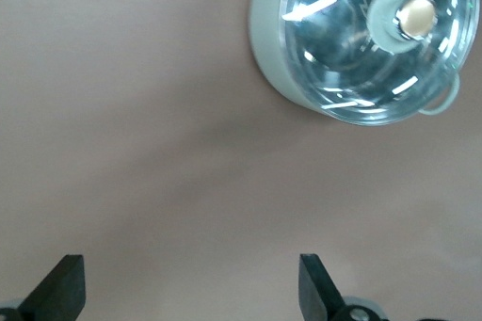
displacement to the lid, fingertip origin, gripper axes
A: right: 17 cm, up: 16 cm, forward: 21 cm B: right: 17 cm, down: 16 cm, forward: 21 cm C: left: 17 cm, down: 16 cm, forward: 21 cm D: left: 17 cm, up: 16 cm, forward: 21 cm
A
